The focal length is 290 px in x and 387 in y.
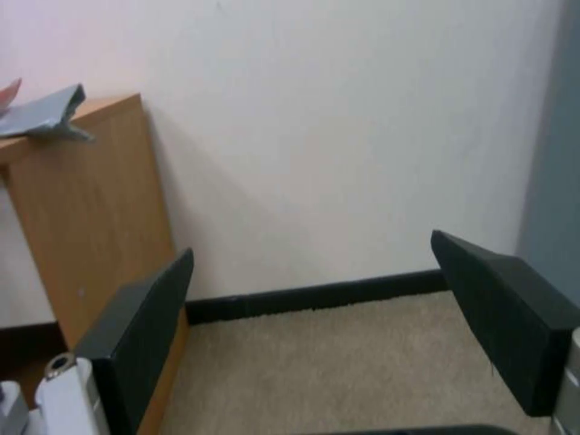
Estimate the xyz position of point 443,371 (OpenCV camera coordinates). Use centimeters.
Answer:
(31.8, 23.7, 60.8)

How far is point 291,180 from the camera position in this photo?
66.6cm

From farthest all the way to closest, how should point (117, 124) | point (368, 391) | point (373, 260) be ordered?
point (373, 260) > point (368, 391) > point (117, 124)

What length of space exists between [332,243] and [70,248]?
1.707 feet

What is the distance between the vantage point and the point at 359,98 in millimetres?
611

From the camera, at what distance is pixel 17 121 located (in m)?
0.334

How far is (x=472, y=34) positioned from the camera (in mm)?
575

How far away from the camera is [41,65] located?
22.47 inches

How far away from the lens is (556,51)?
1.928 feet

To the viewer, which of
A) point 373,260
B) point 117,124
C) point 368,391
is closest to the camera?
point 117,124

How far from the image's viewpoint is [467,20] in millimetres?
567

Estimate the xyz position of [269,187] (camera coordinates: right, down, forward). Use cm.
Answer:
(-4.9, -5.5, 67.0)

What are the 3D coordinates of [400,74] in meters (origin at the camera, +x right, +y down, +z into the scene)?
(0.226, -0.223, 0.598)

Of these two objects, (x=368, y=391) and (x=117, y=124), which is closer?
(x=117, y=124)

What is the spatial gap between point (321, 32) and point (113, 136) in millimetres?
402

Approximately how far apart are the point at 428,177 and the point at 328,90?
27.9cm

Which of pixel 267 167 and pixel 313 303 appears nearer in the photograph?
pixel 267 167

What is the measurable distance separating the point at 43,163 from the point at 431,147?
68.0 cm

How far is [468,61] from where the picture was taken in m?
0.592

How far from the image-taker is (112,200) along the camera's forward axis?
1.549ft

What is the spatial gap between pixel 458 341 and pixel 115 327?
73.8cm

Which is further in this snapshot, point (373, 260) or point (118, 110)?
point (373, 260)

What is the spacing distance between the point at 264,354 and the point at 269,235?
21.2cm
